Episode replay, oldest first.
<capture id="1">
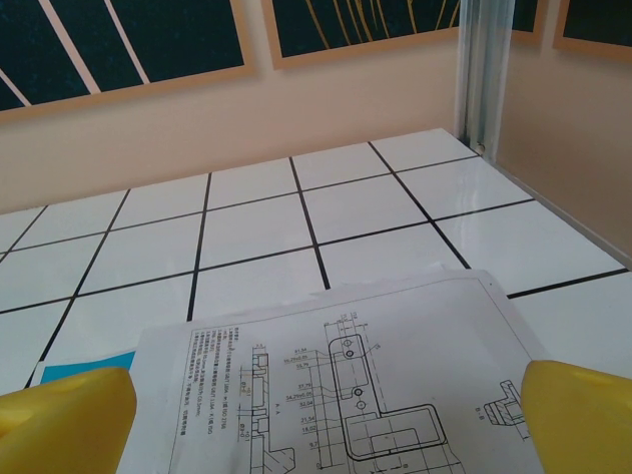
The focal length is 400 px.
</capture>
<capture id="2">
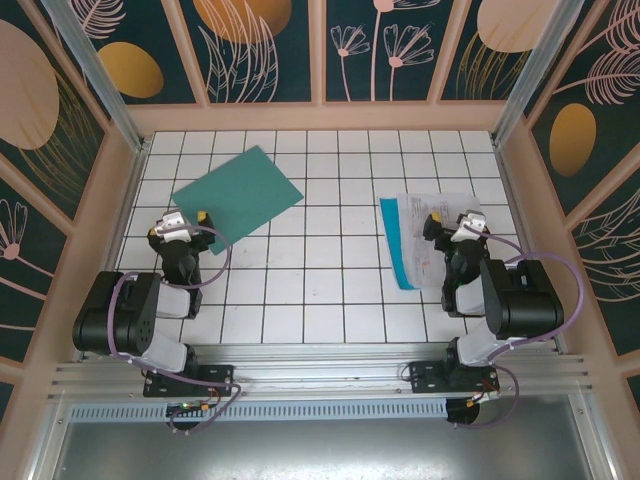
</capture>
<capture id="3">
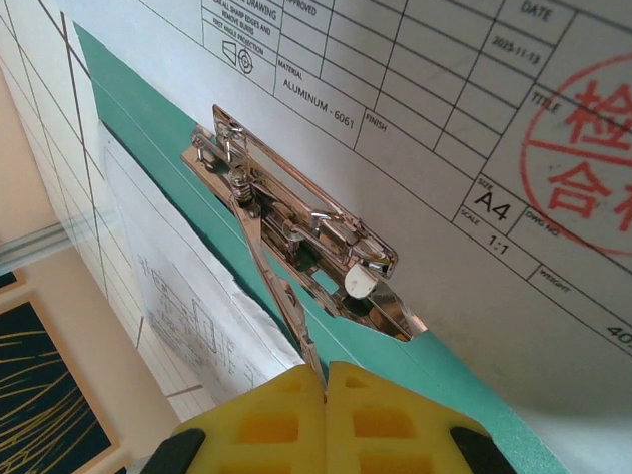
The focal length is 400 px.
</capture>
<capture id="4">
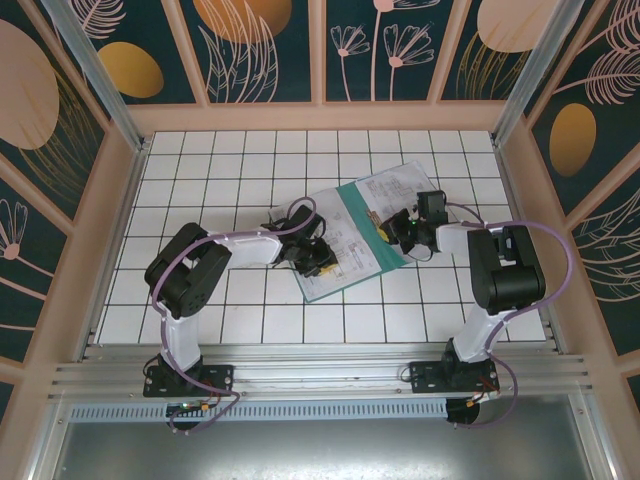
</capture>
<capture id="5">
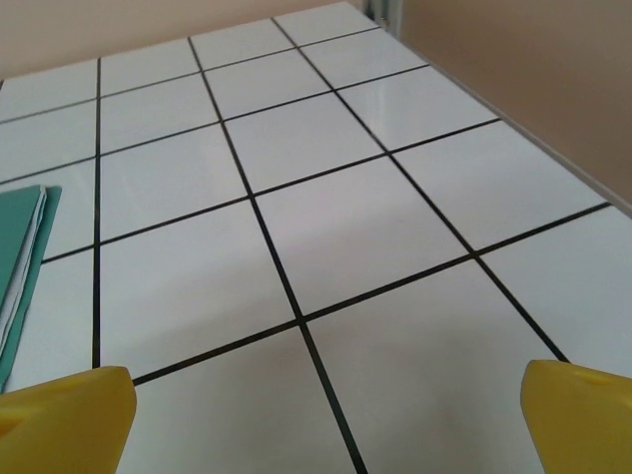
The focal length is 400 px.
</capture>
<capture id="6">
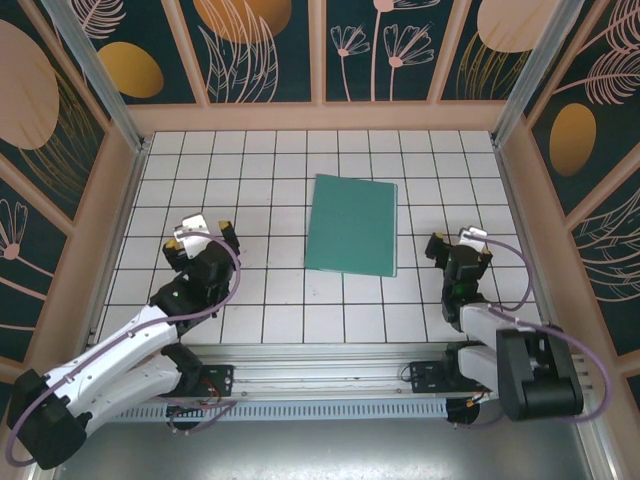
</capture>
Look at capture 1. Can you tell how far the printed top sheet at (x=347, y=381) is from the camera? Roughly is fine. 22 cm
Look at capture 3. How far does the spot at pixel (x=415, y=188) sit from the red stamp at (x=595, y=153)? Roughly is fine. 3 cm
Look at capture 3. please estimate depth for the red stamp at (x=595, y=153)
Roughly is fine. 5 cm
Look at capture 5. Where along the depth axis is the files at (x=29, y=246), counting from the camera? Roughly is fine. 24 cm
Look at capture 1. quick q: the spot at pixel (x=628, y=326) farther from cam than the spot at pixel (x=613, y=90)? no
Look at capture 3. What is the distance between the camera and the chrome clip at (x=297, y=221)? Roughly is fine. 11 cm
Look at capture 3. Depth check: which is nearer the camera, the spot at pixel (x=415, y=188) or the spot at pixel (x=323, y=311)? the spot at pixel (x=415, y=188)
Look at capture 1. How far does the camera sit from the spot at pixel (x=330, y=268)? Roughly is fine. 30 cm
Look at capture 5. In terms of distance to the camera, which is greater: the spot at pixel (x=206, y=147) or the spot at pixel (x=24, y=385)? the spot at pixel (x=206, y=147)
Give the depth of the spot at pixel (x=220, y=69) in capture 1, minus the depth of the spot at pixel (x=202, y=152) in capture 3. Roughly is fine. 30 cm
